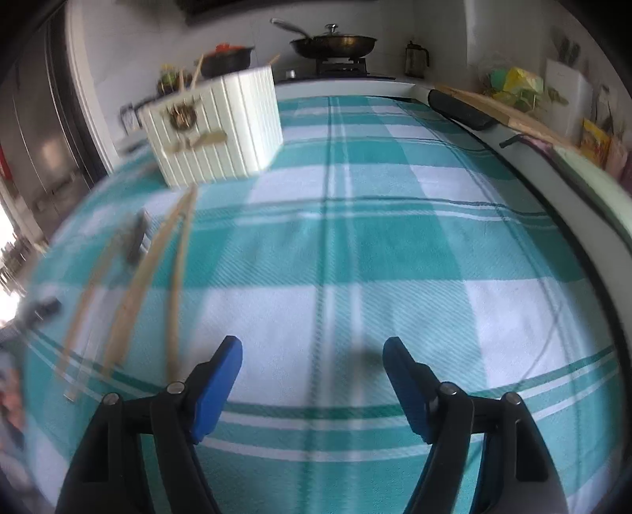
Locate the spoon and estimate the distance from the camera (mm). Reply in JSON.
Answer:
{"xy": [136, 237], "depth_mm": 195}

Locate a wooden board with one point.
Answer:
(498, 106)

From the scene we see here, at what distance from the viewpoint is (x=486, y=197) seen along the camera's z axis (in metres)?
0.206

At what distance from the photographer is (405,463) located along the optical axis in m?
0.083

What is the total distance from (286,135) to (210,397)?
39.6 centimetres

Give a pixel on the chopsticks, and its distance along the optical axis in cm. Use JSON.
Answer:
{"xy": [147, 265], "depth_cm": 18.6}

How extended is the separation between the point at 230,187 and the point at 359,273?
18.9 centimetres

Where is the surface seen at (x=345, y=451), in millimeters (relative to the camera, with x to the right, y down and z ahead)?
(16, 85, 92)

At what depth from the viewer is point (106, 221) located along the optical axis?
0.272 metres

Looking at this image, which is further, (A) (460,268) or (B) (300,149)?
(B) (300,149)

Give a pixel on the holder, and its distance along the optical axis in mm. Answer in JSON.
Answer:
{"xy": [213, 134], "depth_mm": 224}

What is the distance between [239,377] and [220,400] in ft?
0.142

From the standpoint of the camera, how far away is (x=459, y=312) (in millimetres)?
131

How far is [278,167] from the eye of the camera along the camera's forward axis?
0.277 m

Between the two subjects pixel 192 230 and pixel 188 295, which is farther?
pixel 192 230

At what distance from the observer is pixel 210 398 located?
0.072m

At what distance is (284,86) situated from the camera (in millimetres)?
531

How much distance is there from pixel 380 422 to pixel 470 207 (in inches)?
8.16

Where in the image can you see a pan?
(331, 41)

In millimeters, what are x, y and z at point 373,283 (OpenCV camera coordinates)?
(40, 7, 153)

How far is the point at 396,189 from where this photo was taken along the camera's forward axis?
22.0 centimetres

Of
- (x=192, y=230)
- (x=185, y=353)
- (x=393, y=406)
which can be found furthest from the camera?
(x=192, y=230)
